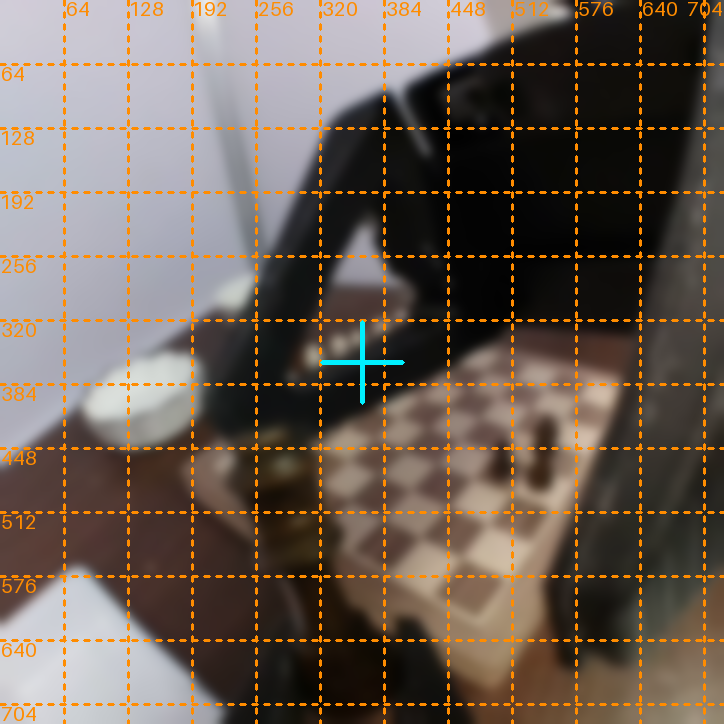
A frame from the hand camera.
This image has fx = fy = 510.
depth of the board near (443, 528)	30 cm
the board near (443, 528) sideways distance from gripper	right: 6 cm
